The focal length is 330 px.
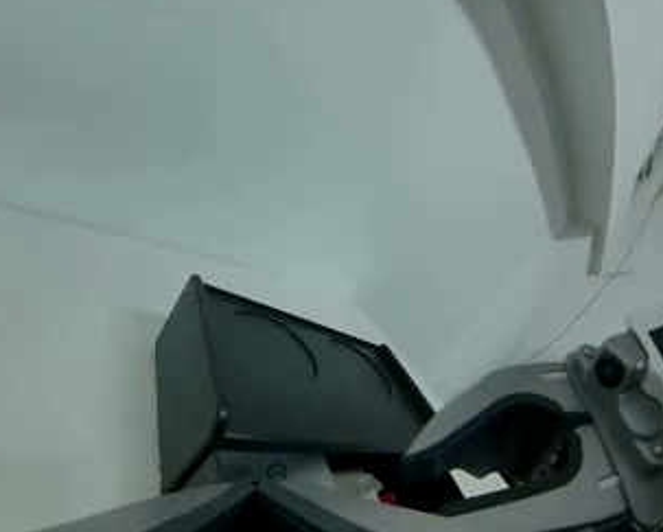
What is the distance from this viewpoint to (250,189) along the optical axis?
0.469m

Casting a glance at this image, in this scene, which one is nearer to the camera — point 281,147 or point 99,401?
point 99,401

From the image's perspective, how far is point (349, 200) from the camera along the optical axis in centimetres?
59.4

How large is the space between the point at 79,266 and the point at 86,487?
235mm

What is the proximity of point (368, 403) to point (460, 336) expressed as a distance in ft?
4.021

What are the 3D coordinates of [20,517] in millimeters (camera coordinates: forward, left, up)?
(87, 150, -123)

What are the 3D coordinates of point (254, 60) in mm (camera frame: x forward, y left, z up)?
(376, 82, 256)

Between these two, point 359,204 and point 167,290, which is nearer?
point 167,290

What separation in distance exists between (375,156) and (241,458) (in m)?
0.528

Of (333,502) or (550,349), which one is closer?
(333,502)

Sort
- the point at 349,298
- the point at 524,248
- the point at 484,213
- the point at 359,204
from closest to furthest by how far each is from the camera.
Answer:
1. the point at 359,204
2. the point at 349,298
3. the point at 484,213
4. the point at 524,248

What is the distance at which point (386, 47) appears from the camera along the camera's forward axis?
472 mm

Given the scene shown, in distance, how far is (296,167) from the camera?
49.6 centimetres

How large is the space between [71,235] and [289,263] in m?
0.361

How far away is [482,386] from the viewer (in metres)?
0.195

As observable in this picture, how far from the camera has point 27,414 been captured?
13.2cm

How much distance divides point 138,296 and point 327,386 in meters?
0.213

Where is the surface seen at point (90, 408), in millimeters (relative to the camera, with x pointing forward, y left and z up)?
(169, 159, -93)

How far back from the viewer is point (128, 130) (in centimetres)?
32.6

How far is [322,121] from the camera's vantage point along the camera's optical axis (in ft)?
1.576

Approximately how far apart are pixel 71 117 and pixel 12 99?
0.218 feet

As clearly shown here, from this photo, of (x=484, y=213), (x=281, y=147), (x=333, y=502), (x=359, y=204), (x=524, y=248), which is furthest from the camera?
(x=524, y=248)

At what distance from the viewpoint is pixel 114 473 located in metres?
0.145
